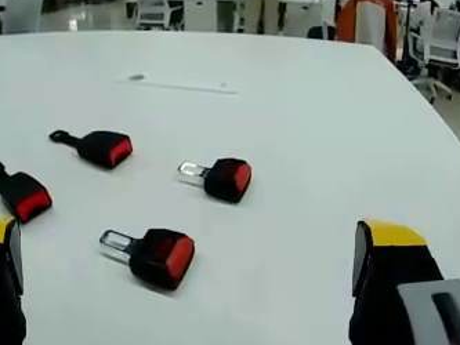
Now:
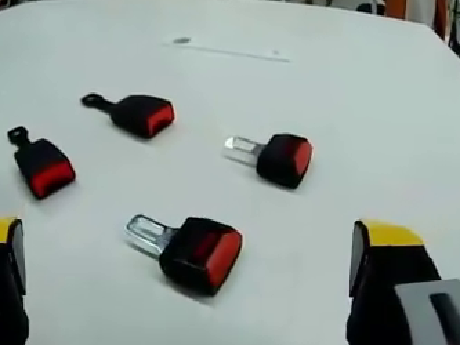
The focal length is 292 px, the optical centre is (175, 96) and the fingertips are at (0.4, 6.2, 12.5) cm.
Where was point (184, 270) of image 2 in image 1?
[149, 268]
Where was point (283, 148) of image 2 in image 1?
[226, 170]
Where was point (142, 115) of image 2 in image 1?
[105, 148]
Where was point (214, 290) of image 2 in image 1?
[175, 285]
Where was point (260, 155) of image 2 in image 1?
[207, 177]
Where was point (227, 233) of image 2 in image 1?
[181, 239]
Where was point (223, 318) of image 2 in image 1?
[187, 309]
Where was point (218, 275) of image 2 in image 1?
[177, 272]
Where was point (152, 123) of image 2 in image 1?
[114, 155]
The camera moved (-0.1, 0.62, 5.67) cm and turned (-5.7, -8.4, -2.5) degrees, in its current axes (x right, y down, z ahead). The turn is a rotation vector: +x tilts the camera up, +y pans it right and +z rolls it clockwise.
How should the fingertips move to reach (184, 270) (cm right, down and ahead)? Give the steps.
Match in image 1: (149, 268)
Lens distortion: too large to triangulate
Depth by eye ≈ 17.4 cm
Right of the camera ≈ 0.6 cm
Down from the camera ≈ 11.9 cm
From the fingertips = (right, down, depth) - fingertips = (0.6, 11.9, 17.4) - (0.4, 6.2, 12.5) = (0.2, 5.7, 4.9) cm
Would the fingertips close on that exact spot? no
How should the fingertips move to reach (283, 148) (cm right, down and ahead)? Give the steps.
Match in image 1: (226, 170)
Lens distortion: too large to triangulate
Depth by eye ≈ 27.1 cm
Right of the camera ≈ 10.6 cm
Down from the camera ≈ 5.1 cm
From the fingertips = (right, down, depth) - fingertips = (10.6, 5.1, 27.1) - (0.4, 6.2, 12.5) = (10.2, -1.1, 14.6) cm
Would the fingertips close on that exact spot? no
